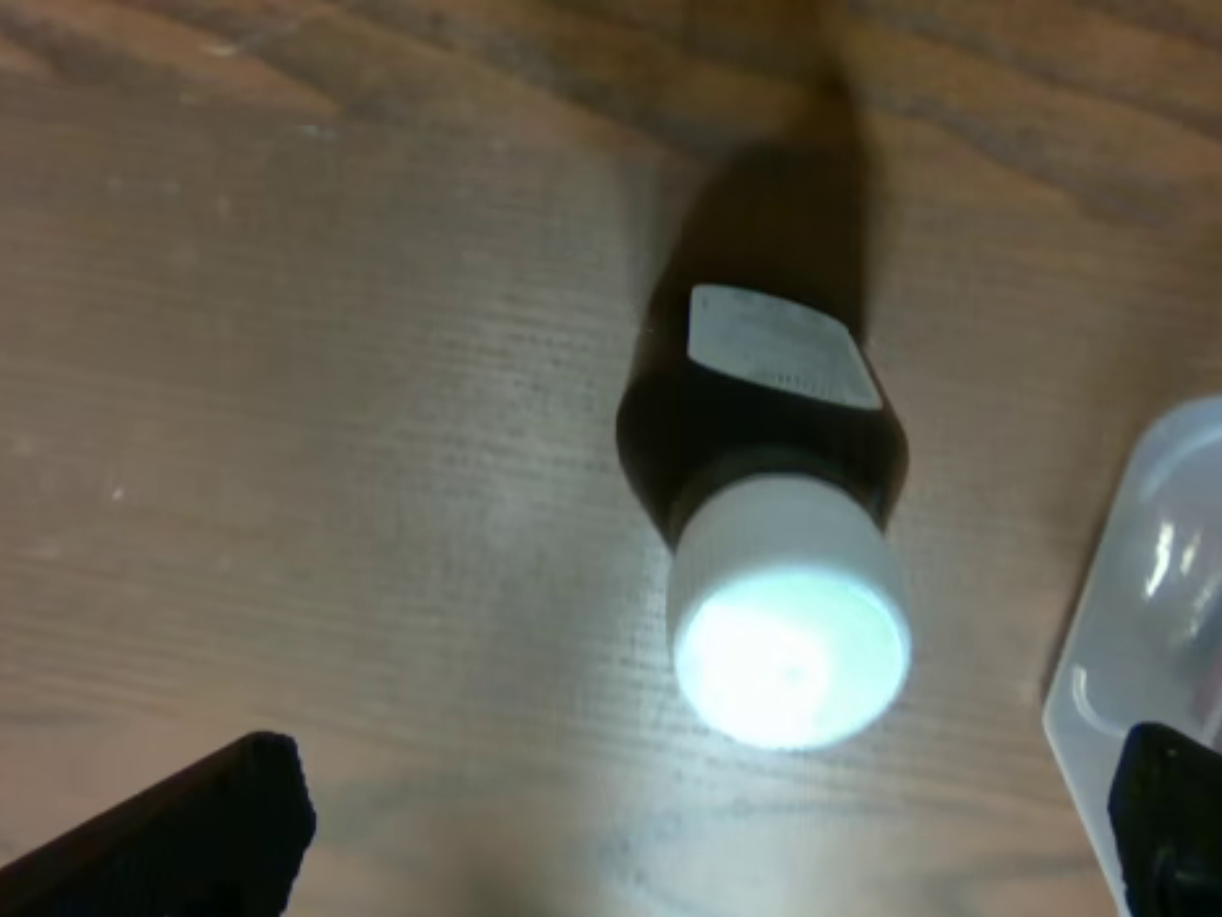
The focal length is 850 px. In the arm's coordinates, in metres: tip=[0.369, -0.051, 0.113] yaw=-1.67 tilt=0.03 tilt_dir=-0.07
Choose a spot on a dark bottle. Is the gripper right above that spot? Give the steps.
Dark bottle: pixel (761, 432)
Going straight down, the gripper lands at: (680, 705)
Gap right in the picture ~ 0.012 m
Gap up in the picture ~ 0.023 m
Picture right, in the arm's axes = (cos(yaw), sin(yaw)) = (cos(-1.67), sin(-1.67)) = (-0.099, -0.995)
Picture up, in the arm's axes = (-sin(yaw), cos(yaw)) = (0.995, -0.099)
Move = gap right * picture right + gap up * picture up = 0.012 * (-0.099, -0.995) + 0.023 * (0.995, -0.099) = (0.022, -0.014) m
Target = tip + move = (0.369, -0.051) + (0.022, -0.014) = (0.391, -0.065) m
Length of the move = sqrt(0.022**2 + (-0.014)**2) = 0.026 m
Lined up (within 0.02 m)? 0.026 >= 0.02, so no
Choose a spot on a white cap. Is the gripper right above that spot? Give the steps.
White cap: pixel (789, 623)
Going straight down, the gripper lands at: (680, 705)
Gap right in the picture ~ 0.013 m
Gap up in the picture ~ 0.012 m
Picture right, in the arm's axes = (cos(yaw), sin(yaw)) = (cos(-1.67), sin(-1.67)) = (-0.099, -0.995)
Picture up, in the arm's axes = (-sin(yaw), cos(yaw)) = (0.995, -0.099)
Move = gap right * picture right + gap up * picture up = 0.013 * (-0.099, -0.995) + 0.012 * (0.995, -0.099) = (0.011, -0.014) m
Target = tip + move = (0.369, -0.051) + (0.011, -0.014) = (0.380, -0.065) m
Length of the move = sqrt(0.011**2 + (-0.014)**2) = 0.018 m
Lined up (within 0.02 m)? 0.018 < 0.02, so yes
